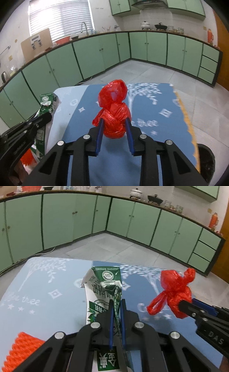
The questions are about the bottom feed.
Measure the straight-line distance from the table at pixel (44, 287) to the point at (36, 233). Answer: Close to 1.18 meters.
camera to the point at (65, 279) distance pls Answer: I'd estimate 0.27 meters.
Distance of the knotted red plastic bag at pixel (176, 291) from the lens? Answer: Maybe 0.17 meters.
How far does the camera sit from the table at pixel (44, 287)? Answer: 0.24 meters, roughly.
whats closer to the camera the point at (213, 271) or the point at (149, 262) Answer: The point at (149, 262) is closest.
Could you figure out which of the point at (36, 233) and the point at (197, 232) is farther away? Answer: Looks like the point at (197, 232).
distance camera the point at (208, 279) Answer: I'd estimate 1.59 meters.
How far into the scene is the point at (123, 217), counting from the camera? Answer: It's about 1.91 meters away.
